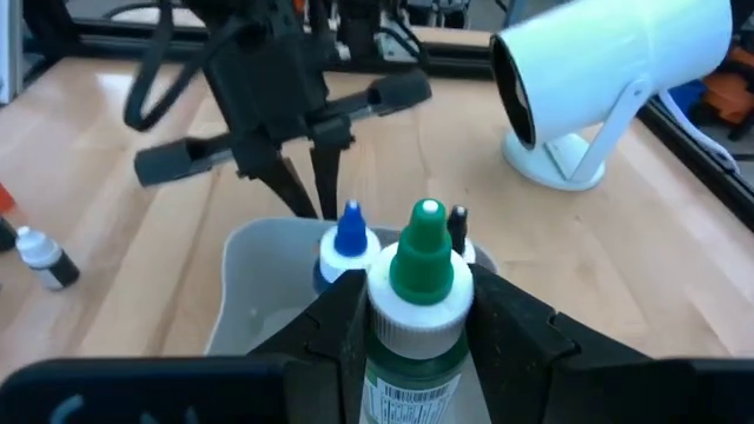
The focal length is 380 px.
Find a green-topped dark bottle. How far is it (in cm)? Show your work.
Position in the image: (420, 286)
Endpoints: (372, 310), (466, 314)
Apparent size = √((466 - 372)² + (314 - 310)²) = 94 px
Real size ≈ 2.1 cm
Depth = focal length × real size / apparent size = 380 × 2.1 / 94 = 8.5 cm
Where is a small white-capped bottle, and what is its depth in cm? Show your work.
Position in the image: (45, 258)
Endpoints: (20, 228), (68, 285)
Apparent size = √((68 - 20)² + (285 - 228)²) = 75 px
Real size ≈ 4.6 cm
Depth = focal length × real size / apparent size = 380 × 4.6 / 75 = 23.3 cm
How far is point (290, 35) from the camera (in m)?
0.180
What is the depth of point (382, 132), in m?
0.411
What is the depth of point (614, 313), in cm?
27.5
